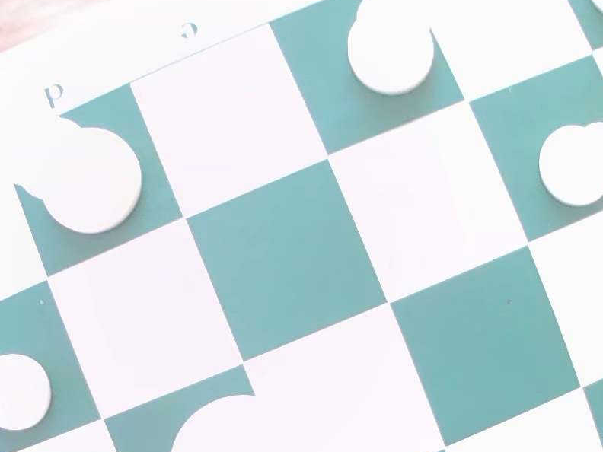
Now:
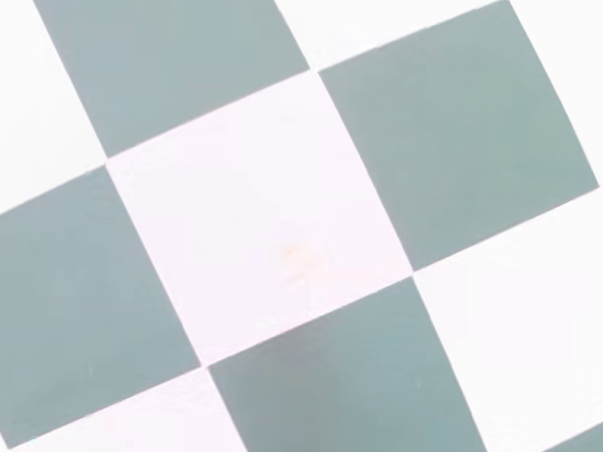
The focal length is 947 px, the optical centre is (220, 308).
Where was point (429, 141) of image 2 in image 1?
out of view
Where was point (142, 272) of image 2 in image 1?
out of view
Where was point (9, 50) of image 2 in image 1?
[376, 363]
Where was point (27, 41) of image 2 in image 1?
[390, 358]
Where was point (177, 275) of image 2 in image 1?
out of view
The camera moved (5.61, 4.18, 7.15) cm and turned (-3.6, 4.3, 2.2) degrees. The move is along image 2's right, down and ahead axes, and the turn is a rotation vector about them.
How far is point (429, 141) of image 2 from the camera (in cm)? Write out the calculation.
Same point in image 1: out of view, so can't triangulate
Depth by eye ≈ 14.9 cm
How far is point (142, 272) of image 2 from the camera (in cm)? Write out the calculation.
Same point in image 1: out of view, so can't triangulate
Depth by eye ≈ 15.2 cm
